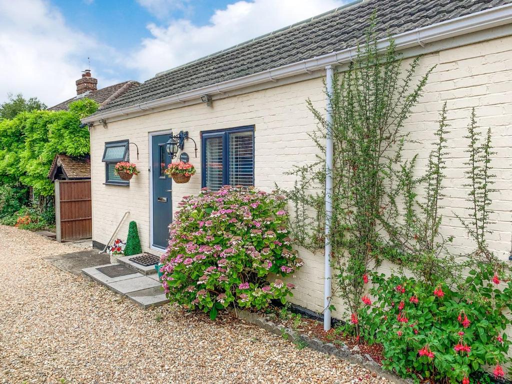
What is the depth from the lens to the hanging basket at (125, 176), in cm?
716.0
